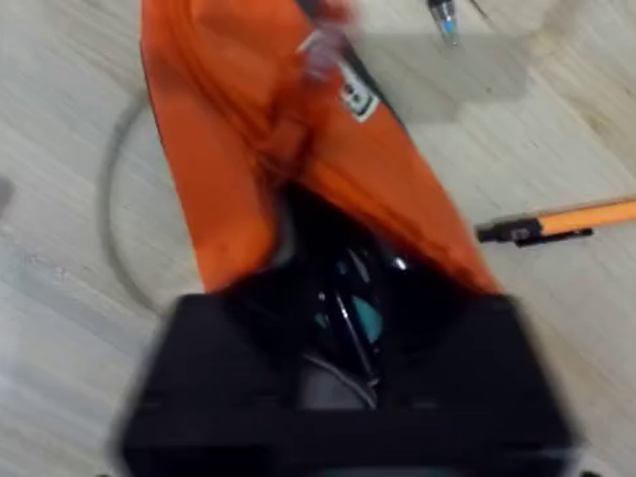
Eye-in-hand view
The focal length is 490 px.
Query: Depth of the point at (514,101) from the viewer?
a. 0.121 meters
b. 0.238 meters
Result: b.
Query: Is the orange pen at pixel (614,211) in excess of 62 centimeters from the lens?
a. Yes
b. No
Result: b.
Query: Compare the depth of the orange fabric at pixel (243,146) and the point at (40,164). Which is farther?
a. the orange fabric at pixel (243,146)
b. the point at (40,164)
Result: b.
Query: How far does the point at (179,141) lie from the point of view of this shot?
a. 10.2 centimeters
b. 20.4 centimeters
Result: b.
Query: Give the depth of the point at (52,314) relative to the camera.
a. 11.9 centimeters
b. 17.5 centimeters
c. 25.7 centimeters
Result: c.
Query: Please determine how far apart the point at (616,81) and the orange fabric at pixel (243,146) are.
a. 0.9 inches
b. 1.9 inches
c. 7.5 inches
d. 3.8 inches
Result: c.
